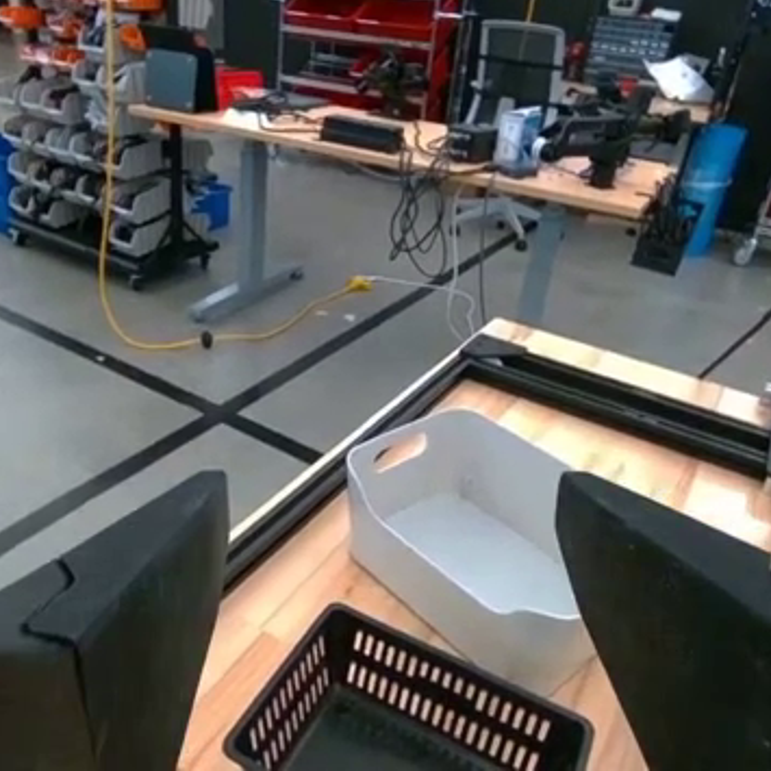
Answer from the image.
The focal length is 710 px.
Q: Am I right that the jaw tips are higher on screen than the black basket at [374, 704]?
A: Yes
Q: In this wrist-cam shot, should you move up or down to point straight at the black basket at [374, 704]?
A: Down
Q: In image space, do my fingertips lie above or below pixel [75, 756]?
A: Above
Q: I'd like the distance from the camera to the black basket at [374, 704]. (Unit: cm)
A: 41.3 cm
